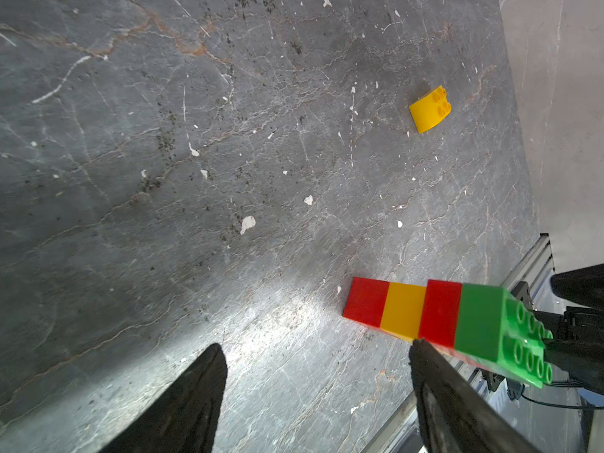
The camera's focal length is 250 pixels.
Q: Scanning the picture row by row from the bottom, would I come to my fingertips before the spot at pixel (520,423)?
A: No.
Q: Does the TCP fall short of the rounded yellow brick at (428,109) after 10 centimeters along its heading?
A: Yes.
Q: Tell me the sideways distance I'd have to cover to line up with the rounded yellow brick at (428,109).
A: Something like 121 millimeters right.
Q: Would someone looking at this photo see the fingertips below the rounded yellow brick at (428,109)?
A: Yes.
